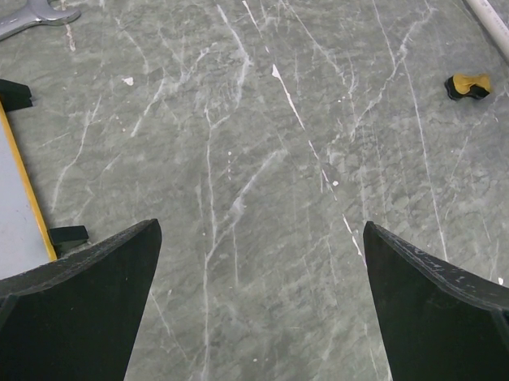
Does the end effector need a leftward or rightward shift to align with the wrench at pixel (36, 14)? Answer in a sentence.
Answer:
For the wrench at pixel (36, 14), it's left.
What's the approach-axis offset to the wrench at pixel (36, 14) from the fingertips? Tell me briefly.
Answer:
Around 0.296 metres to go.
